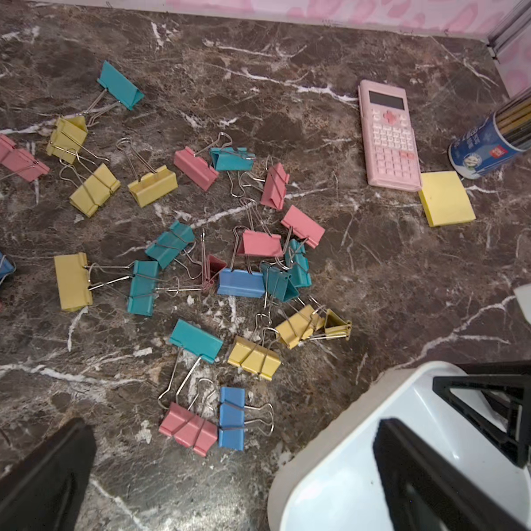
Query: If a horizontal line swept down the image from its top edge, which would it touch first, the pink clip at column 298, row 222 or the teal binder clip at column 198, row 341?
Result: the pink clip
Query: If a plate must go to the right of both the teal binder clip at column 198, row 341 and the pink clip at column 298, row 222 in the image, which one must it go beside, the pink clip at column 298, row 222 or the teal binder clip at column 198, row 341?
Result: the pink clip
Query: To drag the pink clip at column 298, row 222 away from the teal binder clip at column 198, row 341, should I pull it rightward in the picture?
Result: yes
